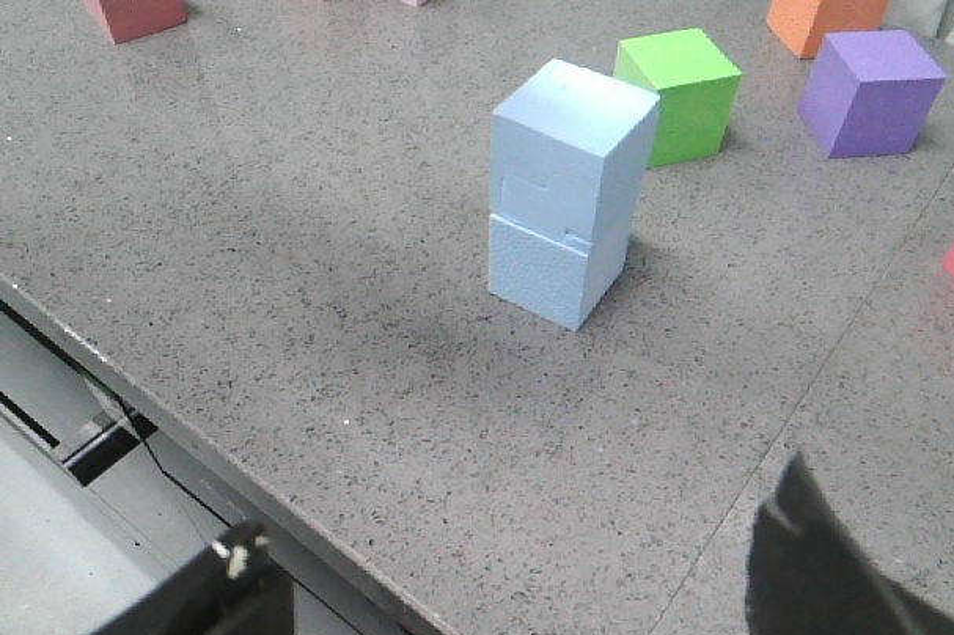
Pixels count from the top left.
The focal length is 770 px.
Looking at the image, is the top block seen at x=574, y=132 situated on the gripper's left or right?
right
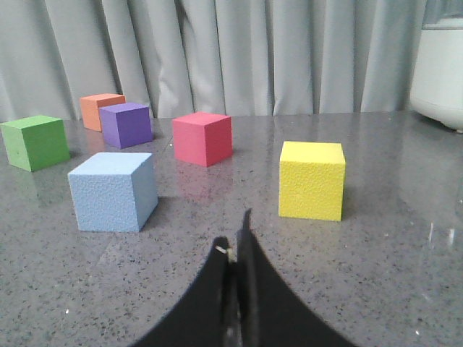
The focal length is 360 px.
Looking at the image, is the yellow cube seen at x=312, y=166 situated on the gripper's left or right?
right
